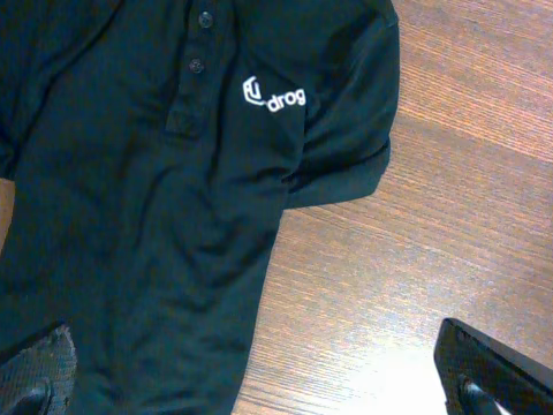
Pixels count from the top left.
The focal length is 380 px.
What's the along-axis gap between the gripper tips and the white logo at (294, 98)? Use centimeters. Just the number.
21.9
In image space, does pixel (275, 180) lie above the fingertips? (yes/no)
Yes
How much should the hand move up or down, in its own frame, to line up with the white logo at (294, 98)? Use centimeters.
up 2.2
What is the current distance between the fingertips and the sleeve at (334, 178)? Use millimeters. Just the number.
213
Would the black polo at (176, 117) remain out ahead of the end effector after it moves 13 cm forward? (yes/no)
Yes
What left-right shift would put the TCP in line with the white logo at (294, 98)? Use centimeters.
right 2.8
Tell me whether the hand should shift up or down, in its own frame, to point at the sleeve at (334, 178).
down
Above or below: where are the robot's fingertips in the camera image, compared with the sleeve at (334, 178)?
Below
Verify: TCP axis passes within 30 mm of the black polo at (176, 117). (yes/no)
No
